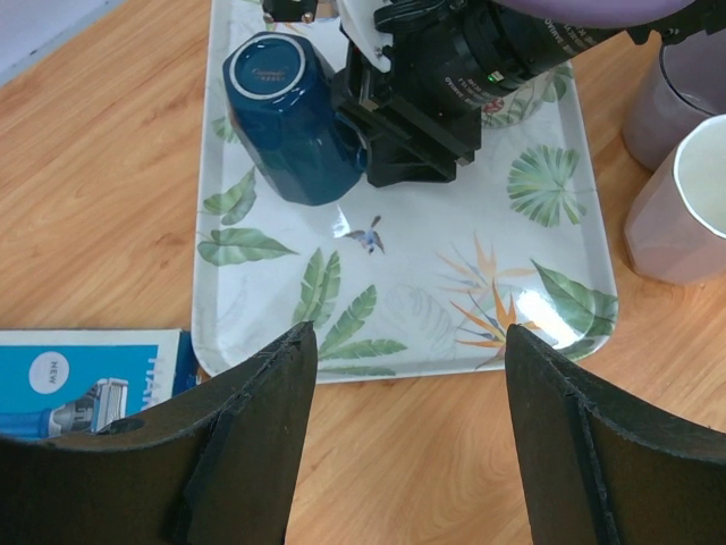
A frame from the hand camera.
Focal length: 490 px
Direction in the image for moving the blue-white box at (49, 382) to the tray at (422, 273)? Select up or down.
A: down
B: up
B
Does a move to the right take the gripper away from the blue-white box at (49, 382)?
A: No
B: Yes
B
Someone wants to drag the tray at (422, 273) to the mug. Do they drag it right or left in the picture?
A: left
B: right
A
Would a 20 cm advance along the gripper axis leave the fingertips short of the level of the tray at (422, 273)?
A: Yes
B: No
B
